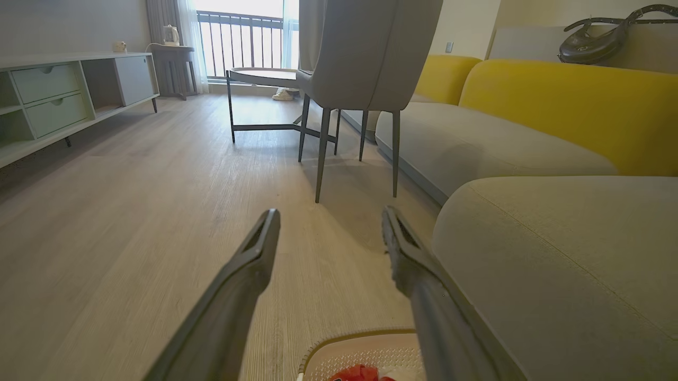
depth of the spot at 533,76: 56.4 inches
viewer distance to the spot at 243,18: 131.8 inches
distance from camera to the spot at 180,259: 31.8 inches
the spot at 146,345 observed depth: 22.1 inches
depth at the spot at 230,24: 130.7 inches
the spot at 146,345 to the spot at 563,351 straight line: 32.2 inches
